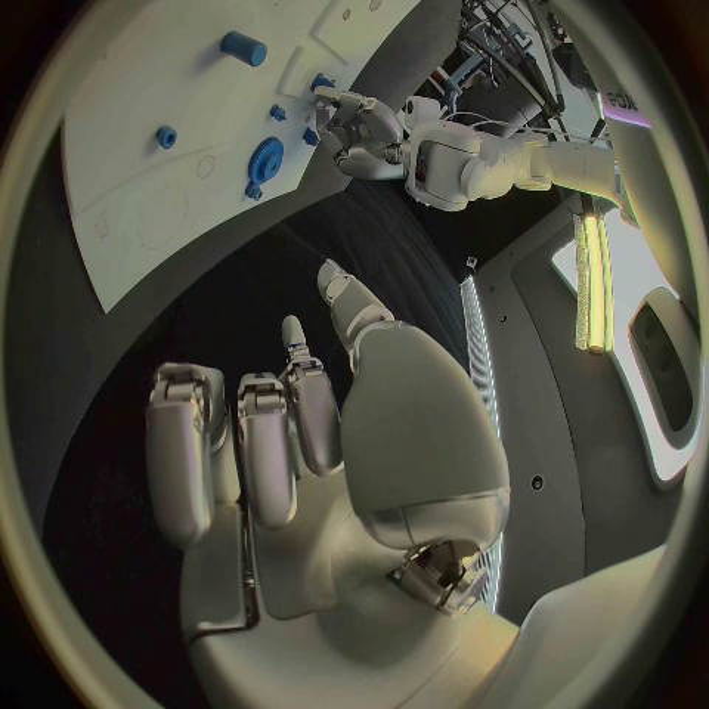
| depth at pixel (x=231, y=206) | 9 in |
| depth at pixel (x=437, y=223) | 92 in |
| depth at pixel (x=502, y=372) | 58 in |
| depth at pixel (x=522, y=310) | 62 in |
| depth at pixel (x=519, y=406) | 48 in |
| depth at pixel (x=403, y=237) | 70 in |
